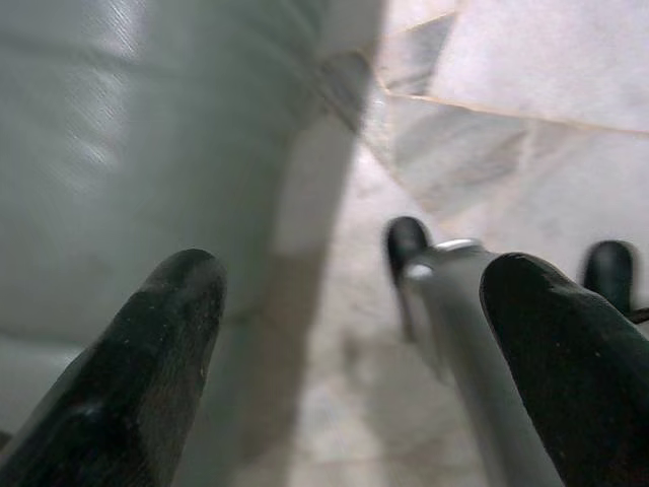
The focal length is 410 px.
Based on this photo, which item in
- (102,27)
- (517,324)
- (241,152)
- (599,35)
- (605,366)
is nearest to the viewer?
(605,366)

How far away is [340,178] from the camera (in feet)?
2.084

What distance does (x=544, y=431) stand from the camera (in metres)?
0.078

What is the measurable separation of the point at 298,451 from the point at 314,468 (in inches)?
1.53

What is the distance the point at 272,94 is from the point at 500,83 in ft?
1.596

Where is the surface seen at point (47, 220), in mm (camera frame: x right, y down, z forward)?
(-130, -11, 188)

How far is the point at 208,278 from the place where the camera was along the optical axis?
9.1 cm

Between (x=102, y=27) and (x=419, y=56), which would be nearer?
(x=102, y=27)

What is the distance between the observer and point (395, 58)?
61.2 cm

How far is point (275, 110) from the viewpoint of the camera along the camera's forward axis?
24.1 centimetres

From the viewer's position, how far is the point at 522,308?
86 mm

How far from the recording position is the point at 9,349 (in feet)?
0.644

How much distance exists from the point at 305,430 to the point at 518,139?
572 millimetres

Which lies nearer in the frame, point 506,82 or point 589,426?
point 589,426

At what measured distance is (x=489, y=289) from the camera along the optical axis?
0.337ft

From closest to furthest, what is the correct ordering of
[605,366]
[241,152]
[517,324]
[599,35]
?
1. [605,366]
2. [517,324]
3. [241,152]
4. [599,35]

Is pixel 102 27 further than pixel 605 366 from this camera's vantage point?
Yes

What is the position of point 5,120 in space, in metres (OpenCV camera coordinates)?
(-0.149, -0.057, 0.188)

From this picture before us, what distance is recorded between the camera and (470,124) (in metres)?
0.608

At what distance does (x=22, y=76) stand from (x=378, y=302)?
53.7cm

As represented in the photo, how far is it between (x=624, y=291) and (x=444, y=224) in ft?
0.898

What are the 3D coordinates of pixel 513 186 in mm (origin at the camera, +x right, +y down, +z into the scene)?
(277, -86, 610)

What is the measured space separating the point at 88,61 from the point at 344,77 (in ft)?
1.596
